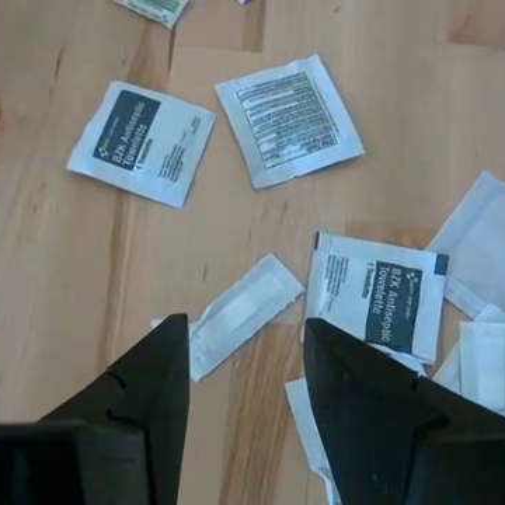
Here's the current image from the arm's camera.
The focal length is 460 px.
the small pale strip at 240,312 fingertip range ... 3.3 in
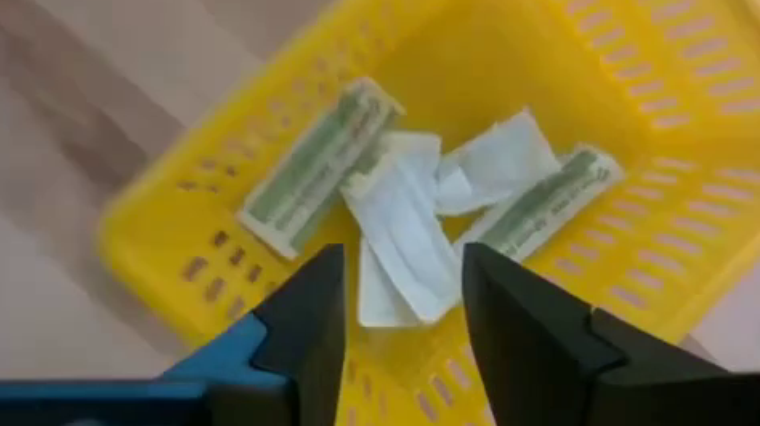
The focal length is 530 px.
the yellow bin at 754,42 fingertip range ... 4.2 in
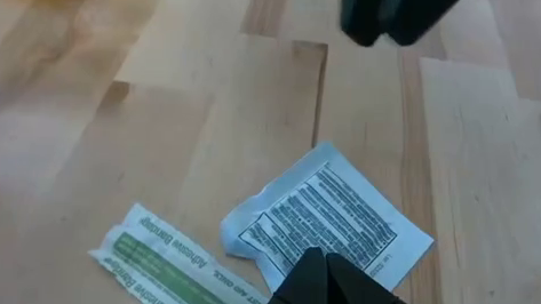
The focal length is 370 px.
the green strip at 173,274 fingertip range ... 1.8 in
